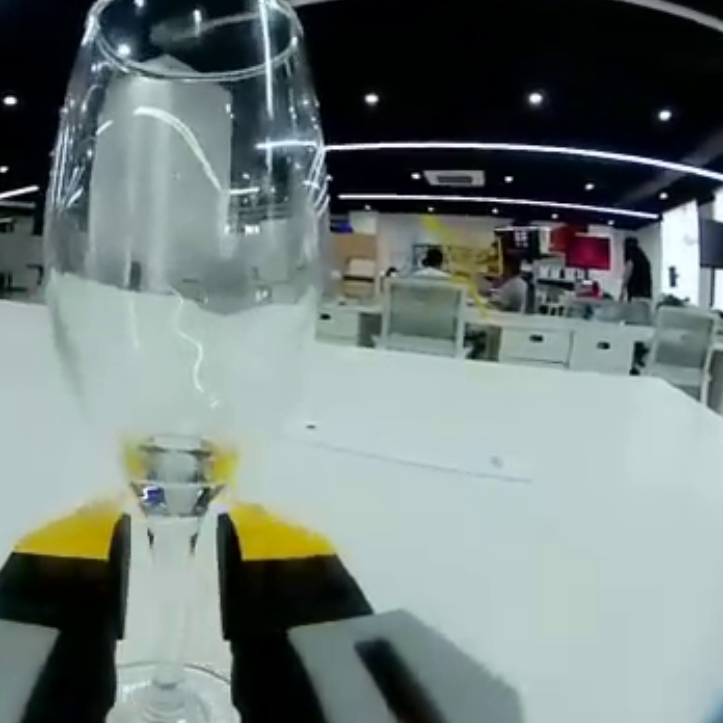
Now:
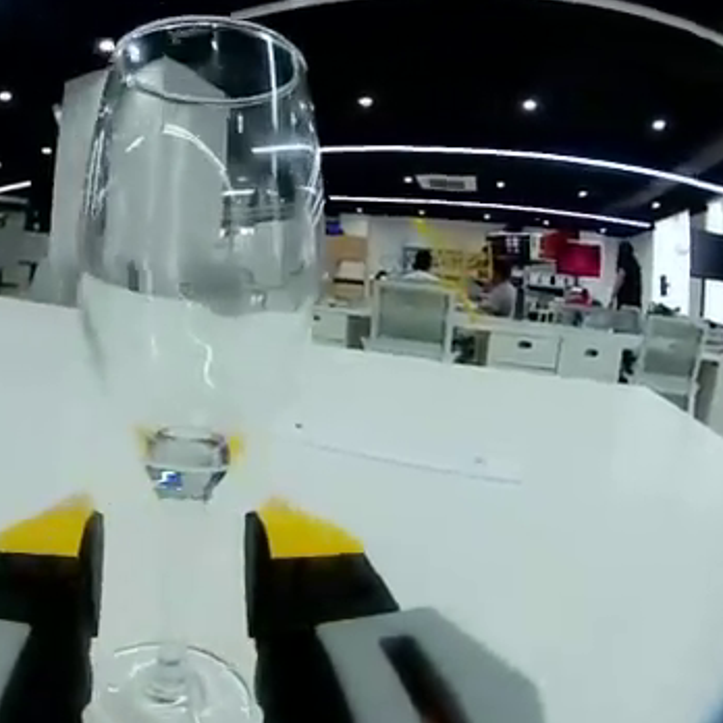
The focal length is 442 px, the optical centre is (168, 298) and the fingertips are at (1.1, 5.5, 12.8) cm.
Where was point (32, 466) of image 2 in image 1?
[35, 473]
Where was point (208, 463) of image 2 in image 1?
[197, 476]
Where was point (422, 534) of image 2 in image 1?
[433, 540]
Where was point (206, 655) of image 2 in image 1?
[207, 673]
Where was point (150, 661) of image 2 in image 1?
[145, 682]
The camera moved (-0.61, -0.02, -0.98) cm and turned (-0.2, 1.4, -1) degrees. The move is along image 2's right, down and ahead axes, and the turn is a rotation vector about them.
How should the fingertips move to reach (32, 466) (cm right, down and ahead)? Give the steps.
Same point in image 1: (35, 473)
Lens distortion: noticeable, but triangulation still works here
With the camera's turn undone = (35, 473) rotated by (0.2, -1.4, 1) degrees = (20, 470)
Disparity in x = 20 - 32 = -12 px
Pixels from centre = 20 - 168 = -148 px
Depth = (focal length * move right - pixels from centre * move ahead) / disparity = (442 * (-0.61) - (-148) * (-0.98)) / (-12) = (-269.62 - 145.04) / (-12) = -414.66 / (-12) = 34.6 cm
Right of the camera ~ -11.6 cm
Down from the camera ~ 14.3 cm
From the fingertips = (right, down, depth) - fingertips = (-11.6, 14.3, 34.6) - (1.1, 5.5, 12.8) = (-12.7, 8.8, 21.8) cm
Would closing now pinch that exact spot? no
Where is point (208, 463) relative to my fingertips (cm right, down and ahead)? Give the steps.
Same point in image 1: (197, 476)
Lens distortion: small
With the camera's turn undone = (197, 476) rotated by (0.2, -1.4, 1) degrees = (183, 474)
Disparity in x = 183 - 208 = -25 px
Pixels from centre = 183 - 168 = 15 px
Depth = (focal length * move right - pixels from centre * move ahead) / disparity = (442 * (-0.61) - 15 * (-0.98)) / (-25) = (-269.62 - (-14.7)) / (-25) = -254.92 / (-25) = 10.2 cm
Right of the camera ~ 1.0 cm
Down from the camera ~ 4.0 cm
From the fingertips = (right, down, depth) - fingertips = (1.0, 4.0, 10.2) - (1.1, 5.5, 12.8) = (-0.1, -1.5, -2.6) cm
Would closing now pinch that exact spot? maybe
